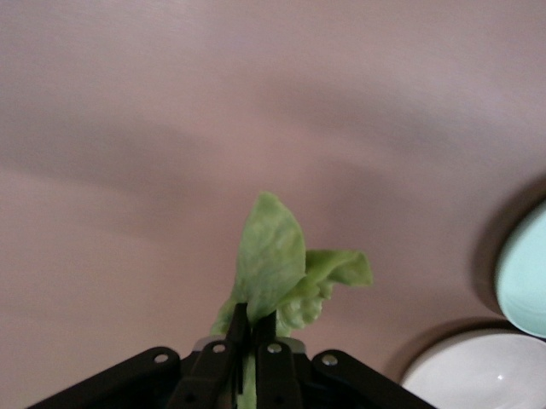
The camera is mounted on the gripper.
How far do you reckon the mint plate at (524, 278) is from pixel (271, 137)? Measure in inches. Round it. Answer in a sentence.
The real-world distance between the mint plate at (524, 278) and pixel (271, 137) is approximately 12 in.
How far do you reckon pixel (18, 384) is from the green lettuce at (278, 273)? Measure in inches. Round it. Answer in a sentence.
The real-world distance between pixel (18, 384) and the green lettuce at (278, 273) is approximately 17 in.
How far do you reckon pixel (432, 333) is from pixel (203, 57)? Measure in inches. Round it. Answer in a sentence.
The real-world distance between pixel (432, 333) and pixel (203, 57) is approximately 15 in.
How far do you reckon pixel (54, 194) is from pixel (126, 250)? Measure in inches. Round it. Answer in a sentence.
The real-world distance between pixel (54, 194) and pixel (126, 250) is approximately 3 in.
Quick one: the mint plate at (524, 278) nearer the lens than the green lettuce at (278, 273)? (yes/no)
No
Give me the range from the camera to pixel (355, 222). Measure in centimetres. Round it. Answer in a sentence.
Measured from the camera, pixel (355, 222) is 32 cm away.
